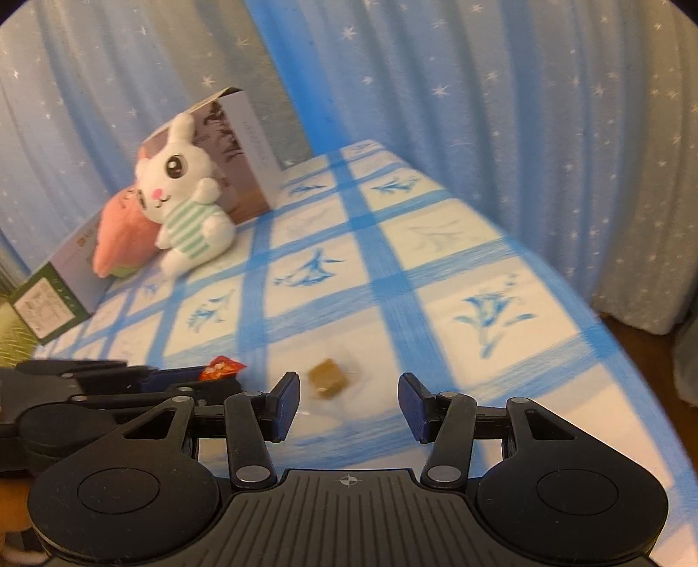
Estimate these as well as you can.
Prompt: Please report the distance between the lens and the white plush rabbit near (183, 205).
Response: 34.2 cm

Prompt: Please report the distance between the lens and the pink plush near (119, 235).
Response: 41.5 cm

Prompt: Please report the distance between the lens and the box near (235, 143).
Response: 37.4 cm

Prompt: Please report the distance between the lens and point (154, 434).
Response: 7.2 cm

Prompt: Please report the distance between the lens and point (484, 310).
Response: 20.7 cm

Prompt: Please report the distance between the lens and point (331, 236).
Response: 33.1 cm

